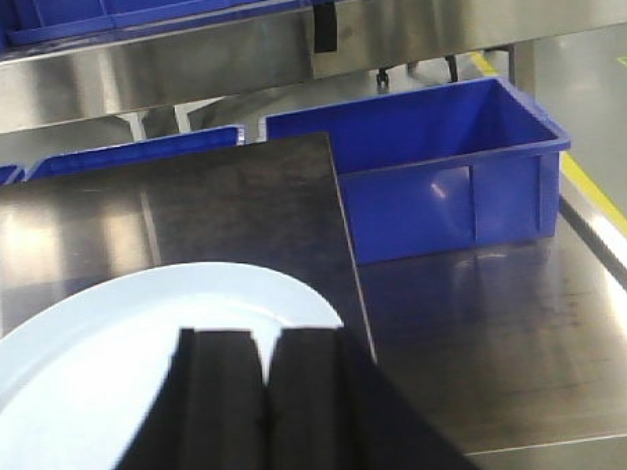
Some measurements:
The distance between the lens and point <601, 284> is 1060 millimetres.
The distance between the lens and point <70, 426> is 313 millimetres.
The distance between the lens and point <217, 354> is 104 millimetres.
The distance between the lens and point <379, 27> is 553 millimetres.
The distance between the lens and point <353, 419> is 92 millimetres.
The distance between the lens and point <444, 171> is 1119 millimetres.
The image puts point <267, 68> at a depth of 566 millimetres.
